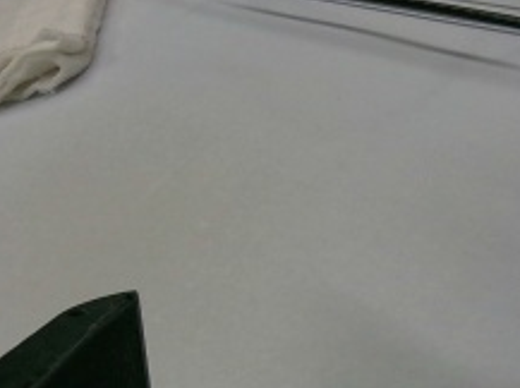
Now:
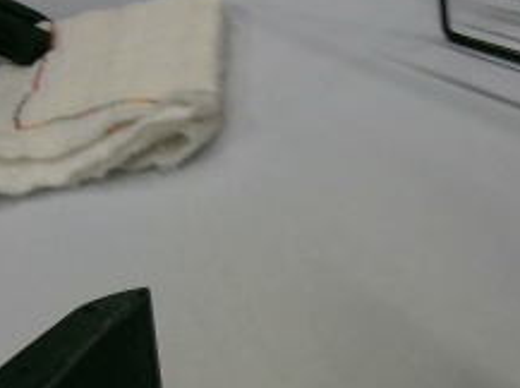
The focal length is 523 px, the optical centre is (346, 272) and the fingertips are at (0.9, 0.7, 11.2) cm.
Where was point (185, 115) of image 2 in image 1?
[53, 46]
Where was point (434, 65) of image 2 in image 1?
[249, 2]
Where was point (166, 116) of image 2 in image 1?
[38, 47]
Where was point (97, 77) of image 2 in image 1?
out of view
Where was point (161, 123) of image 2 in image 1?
[35, 53]
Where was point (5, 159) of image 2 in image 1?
out of view
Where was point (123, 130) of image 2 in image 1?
[9, 64]
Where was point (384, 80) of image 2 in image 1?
[210, 16]
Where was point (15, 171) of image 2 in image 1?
out of view
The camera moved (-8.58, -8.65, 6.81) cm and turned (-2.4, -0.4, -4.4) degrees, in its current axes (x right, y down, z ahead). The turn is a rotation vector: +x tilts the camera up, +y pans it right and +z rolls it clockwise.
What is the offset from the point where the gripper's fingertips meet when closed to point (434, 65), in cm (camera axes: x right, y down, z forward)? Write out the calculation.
Match in image 1: (249, 2)
Lens distortion: small
Corrected for the turn = (249, 2) rotated by (2.4, 0.4, 4.4) degrees = (273, -33)
Shift in x = 273 - 434 = -161 px
Pixels from centre = 273 - 346 = -73 px
Depth = (focal length · move right - pixels from centre · move ahead) / shift = (523 · (-8.58) - (-73) · 6.81) / (-161) = (-4487.34 - (-497.13)) / (-161) = -3990.21 / (-161) = 24.8 cm
Right of the camera = (x - centre x) · depth / focal length = (434 - 346) · 24.8 / 523 = 4.2 cm
Down from the camera = (y - centre y) · depth / focal length = (65 - 272) · 24.8 / 523 = -9.8 cm
Offset = (right, down, depth) - fingertips = (4.2, -9.8, 24.8) - (0.9, 0.7, 11.2) = (3.3, -10.5, 13.6) cm
Would closing now pinch that exact spot? no
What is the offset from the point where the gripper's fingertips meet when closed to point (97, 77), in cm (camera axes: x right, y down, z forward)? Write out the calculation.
Match in image 1: out of view, so can't triangulate
Estimated depth ≈ 27.4 cm
Right of the camera ≈ -13.2 cm
Down from the camera ≈ -10.3 cm
Offset = (right, down, depth) - fingertips = (-13.2, -10.3, 27.4) - (0.9, 0.7, 11.2) = (-14.1, -11.0, 16.2) cm
Would closing now pinch that exact spot? no
